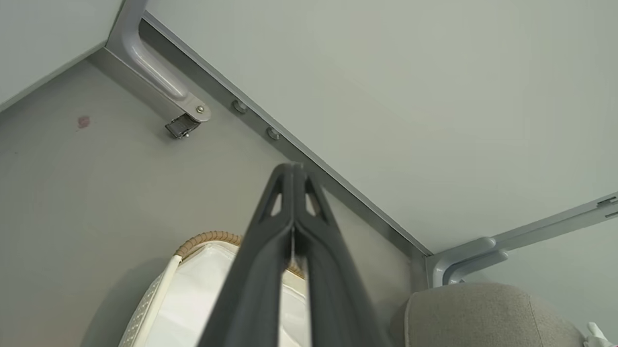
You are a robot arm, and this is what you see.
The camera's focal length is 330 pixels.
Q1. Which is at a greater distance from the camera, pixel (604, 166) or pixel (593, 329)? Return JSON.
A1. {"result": "pixel (604, 166)"}

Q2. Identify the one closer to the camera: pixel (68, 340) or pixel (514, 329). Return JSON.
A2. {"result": "pixel (68, 340)"}

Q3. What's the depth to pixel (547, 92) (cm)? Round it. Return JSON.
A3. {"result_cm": 58}

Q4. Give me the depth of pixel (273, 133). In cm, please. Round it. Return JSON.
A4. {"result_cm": 80}

